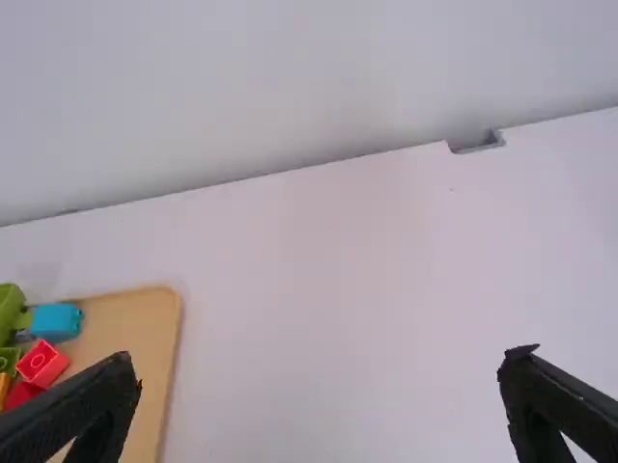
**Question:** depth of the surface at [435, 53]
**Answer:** about 41.9 cm

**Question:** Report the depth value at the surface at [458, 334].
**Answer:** about 32.9 cm

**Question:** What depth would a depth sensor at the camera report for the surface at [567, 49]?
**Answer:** about 42.8 cm

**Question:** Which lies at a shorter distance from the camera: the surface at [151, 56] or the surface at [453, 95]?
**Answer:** the surface at [151, 56]

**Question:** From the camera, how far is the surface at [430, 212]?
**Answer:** about 41.7 cm

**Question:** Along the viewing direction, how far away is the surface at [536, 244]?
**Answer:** about 37.0 cm

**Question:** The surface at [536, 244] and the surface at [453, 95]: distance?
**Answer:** about 21.0 cm

